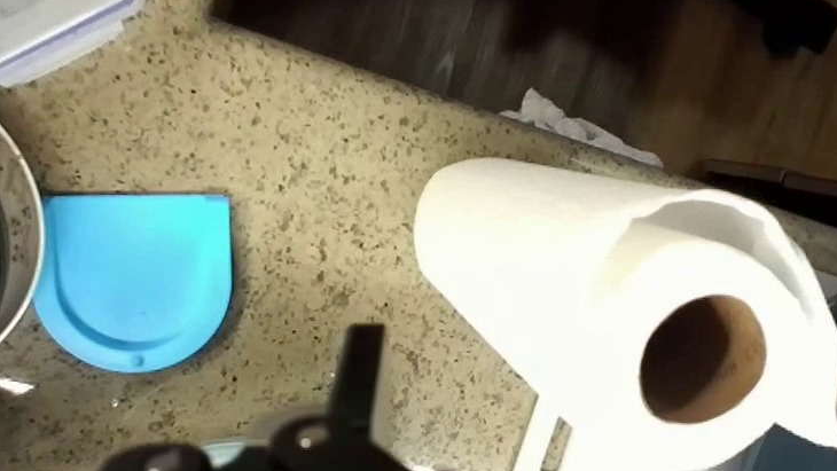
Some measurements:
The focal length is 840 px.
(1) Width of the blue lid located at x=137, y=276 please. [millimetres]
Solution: 104 mm
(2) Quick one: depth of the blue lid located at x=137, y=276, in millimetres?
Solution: 483 mm
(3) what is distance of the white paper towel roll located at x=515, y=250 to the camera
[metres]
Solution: 0.32 m
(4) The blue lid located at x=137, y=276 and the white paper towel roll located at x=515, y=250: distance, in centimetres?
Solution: 27 cm
